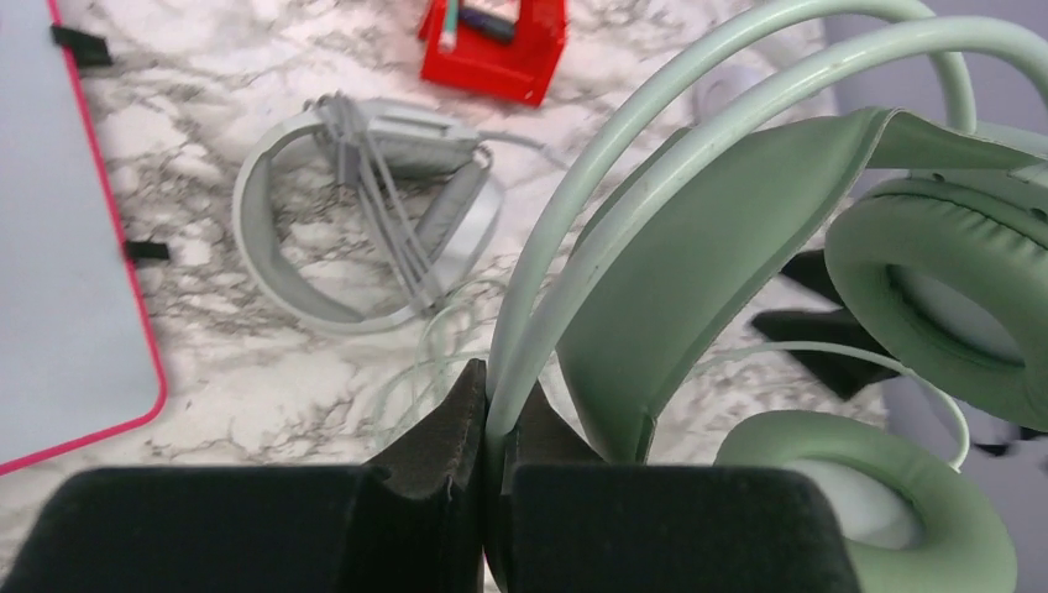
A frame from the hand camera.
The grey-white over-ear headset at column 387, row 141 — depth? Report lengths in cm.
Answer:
39.5
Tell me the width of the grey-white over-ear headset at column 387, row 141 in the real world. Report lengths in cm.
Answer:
17.3
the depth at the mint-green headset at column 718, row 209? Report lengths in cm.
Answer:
10.9
